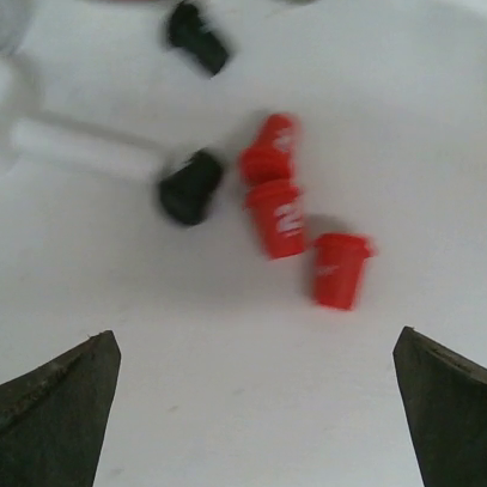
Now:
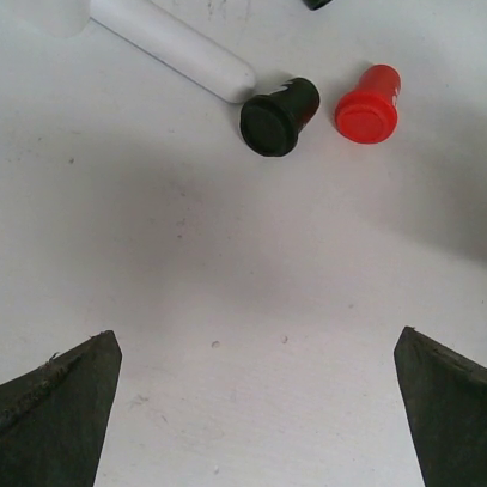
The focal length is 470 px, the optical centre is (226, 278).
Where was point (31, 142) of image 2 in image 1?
out of view
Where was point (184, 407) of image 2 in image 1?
[155, 472]
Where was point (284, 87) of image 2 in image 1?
[190, 162]
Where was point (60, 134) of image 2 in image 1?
[11, 258]
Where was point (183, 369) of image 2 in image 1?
[148, 438]
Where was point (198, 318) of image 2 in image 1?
[154, 390]
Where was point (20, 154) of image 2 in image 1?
out of view
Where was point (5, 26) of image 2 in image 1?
out of view
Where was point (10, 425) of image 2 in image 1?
on the gripper
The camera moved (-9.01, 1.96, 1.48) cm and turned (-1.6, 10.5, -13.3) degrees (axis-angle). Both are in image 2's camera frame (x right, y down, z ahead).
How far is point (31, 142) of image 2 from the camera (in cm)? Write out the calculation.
In image 1: out of view, so can't triangulate
Estimated depth ≈ 24.6 cm
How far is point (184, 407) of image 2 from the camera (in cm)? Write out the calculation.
In image 1: (155, 472)
Lens distortion: small
With the camera's turn undone = (155, 472) rotated by (1.6, -10.5, 13.3) degrees = (21, 434)
Shift in x = 21 − 184 = -163 px
Pixels from centre = 21 − 226 = -205 px
Depth = (focal length × move right − pixels from centre × move ahead) / shift = (470 × (-9.01) − (-205) × 1.48) / (-163) = (-4234.7 − (-303.4)) / (-163) = -3931.3 / (-163) = 24.1 cm
